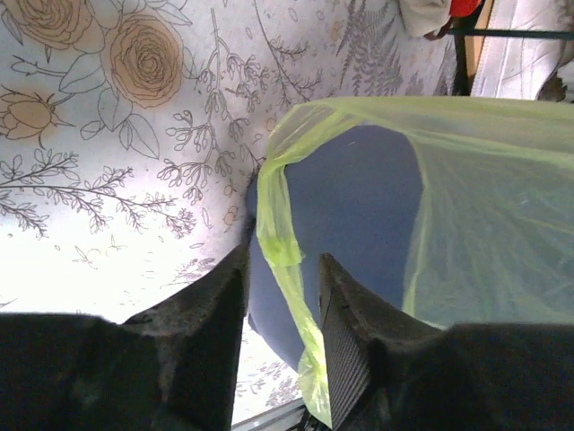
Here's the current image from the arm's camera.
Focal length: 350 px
What distance separates pixel column 195, row 317 from the camera? Give it in centimeters. Spell it out.
Eight centimetres.
how far apart pixel column 209, row 369 and pixel column 404, row 74
Give it in centimeters. Spell it out.
Forty-one centimetres.
So how far is pixel column 153, row 103 from pixel column 332, row 373? Give it in centimeters. Spell it out.
Fourteen centimetres.
Is it pixel column 404, row 74 or pixel column 295, row 200 that's closer to the camera?
Pixel column 295, row 200.
Tell me how far into the scene pixel column 509, row 267 sits, measured from the camera. Give it in centimeters. Spell it out.
Thirteen centimetres.
distance camera pixel column 153, row 103
Give it in centimeters. Spell it out.
Seventeen centimetres.
What is the depth value of pixel column 209, row 369? Give it in centimeters. Spell it out.
Eight centimetres.
